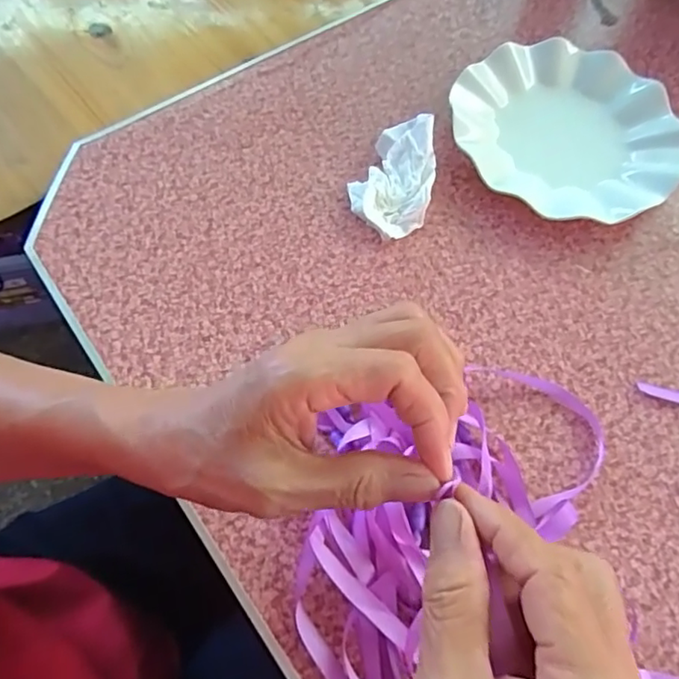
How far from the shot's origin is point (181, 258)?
0.413m

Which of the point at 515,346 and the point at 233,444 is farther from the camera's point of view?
the point at 515,346

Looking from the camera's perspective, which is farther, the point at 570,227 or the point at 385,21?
the point at 385,21

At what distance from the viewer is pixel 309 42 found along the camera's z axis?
1.606 feet

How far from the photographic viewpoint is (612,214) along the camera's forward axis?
1.345ft

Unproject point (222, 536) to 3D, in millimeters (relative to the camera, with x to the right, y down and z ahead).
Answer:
(-64, 109, 343)

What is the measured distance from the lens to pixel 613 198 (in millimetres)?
416

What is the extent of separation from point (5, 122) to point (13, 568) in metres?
1.053

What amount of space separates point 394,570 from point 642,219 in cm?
31.3

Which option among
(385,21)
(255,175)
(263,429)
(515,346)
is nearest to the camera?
(263,429)

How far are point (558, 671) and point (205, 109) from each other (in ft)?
1.455

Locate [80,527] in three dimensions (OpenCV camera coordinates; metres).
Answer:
(-0.213, 0.152, 0.512)

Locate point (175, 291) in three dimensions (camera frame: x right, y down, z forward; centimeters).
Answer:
(-11.1, -3.5, 40.3)

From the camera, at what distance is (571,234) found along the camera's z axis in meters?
0.420

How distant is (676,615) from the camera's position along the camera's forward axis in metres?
0.327

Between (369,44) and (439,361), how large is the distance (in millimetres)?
377

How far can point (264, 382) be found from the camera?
0.746 ft

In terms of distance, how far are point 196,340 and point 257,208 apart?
0.366 ft

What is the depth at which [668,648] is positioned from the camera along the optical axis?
32.1 centimetres

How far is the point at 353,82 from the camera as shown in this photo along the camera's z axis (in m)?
0.474

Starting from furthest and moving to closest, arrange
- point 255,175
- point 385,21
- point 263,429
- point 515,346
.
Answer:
1. point 385,21
2. point 255,175
3. point 515,346
4. point 263,429

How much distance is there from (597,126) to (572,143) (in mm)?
30

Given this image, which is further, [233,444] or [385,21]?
[385,21]
